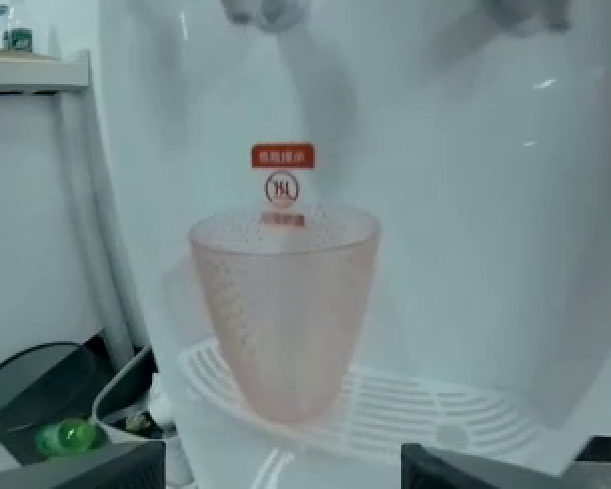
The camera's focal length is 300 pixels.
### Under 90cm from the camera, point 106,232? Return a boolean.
True

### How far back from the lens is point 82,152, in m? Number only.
0.531

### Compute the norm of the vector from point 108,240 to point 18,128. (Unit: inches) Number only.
11.7

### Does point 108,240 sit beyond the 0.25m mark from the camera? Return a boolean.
True

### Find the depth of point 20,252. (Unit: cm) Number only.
43.8

